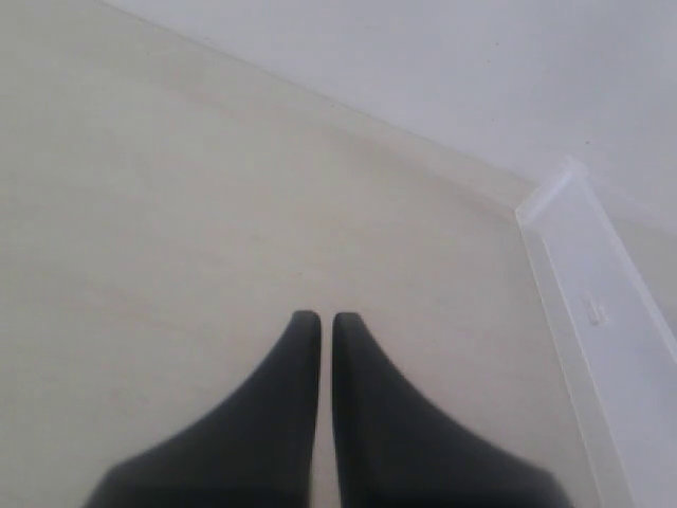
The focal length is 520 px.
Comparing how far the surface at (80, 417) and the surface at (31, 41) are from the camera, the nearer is the surface at (80, 417).
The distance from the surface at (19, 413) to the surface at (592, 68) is 52.7 cm.
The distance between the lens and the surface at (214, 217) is 33.5 cm.
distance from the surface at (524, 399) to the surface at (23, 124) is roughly 35.5 cm
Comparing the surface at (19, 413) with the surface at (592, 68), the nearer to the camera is the surface at (19, 413).
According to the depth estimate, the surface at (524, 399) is 33.5 cm from the camera.
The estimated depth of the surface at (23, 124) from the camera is 32.0 cm.
